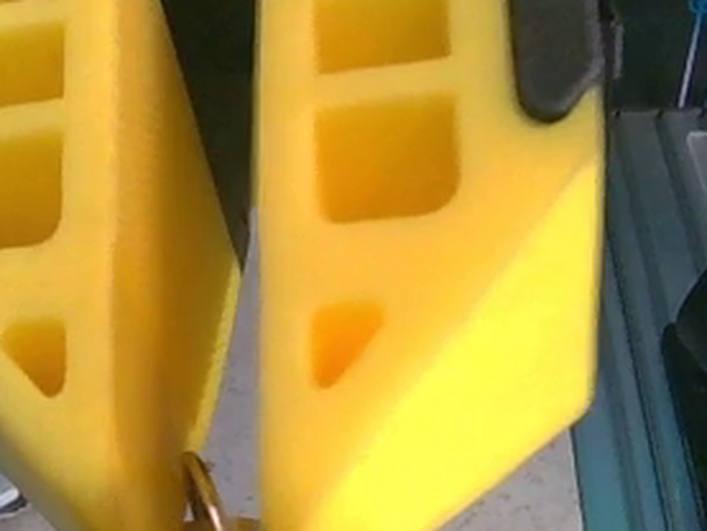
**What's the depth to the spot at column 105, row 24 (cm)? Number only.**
8.0

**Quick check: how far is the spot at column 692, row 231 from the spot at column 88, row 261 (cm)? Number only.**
62.6

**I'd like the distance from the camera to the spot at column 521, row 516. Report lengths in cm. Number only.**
51.0

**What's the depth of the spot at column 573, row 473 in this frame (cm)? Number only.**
52.9

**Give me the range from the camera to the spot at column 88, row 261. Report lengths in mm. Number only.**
72

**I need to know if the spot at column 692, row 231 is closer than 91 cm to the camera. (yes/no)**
Yes.

